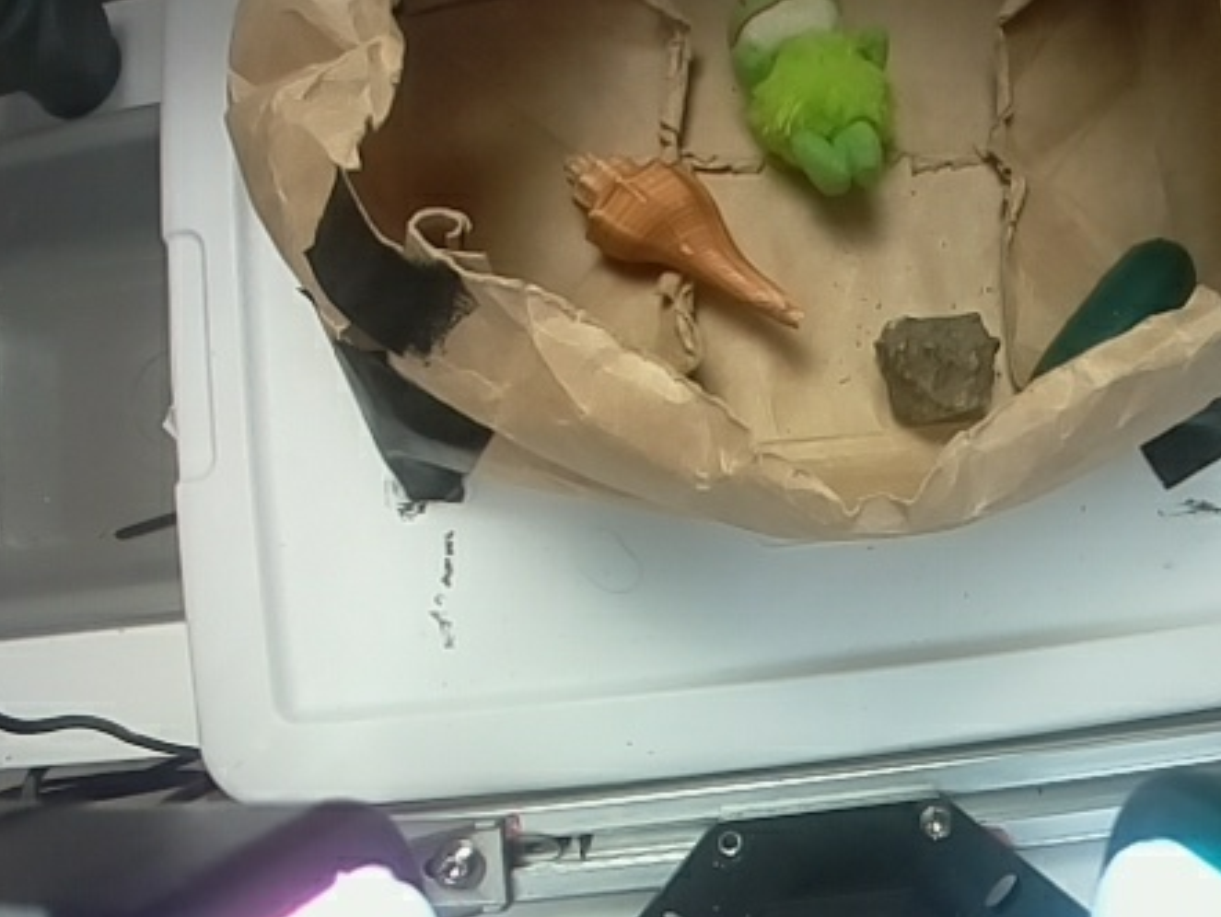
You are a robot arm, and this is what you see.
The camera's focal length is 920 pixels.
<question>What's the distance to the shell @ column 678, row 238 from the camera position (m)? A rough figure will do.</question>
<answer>It's 0.26m away.</answer>
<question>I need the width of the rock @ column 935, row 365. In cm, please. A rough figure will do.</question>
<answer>3cm wide.</answer>
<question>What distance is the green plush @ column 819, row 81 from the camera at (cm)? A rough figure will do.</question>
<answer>Maybe 26cm.</answer>
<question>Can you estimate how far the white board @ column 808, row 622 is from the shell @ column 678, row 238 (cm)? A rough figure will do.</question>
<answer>Roughly 12cm in a straight line.</answer>
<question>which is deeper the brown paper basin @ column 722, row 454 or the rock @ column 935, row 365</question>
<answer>the rock</answer>
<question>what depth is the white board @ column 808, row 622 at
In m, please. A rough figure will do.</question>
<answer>About 0.29m.</answer>
